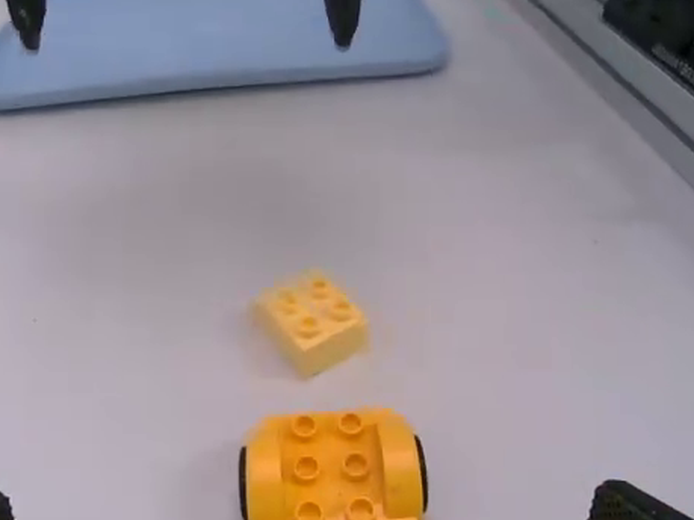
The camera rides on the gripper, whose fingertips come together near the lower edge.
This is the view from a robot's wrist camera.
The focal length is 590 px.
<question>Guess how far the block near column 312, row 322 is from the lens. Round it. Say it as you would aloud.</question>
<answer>ten inches</answer>
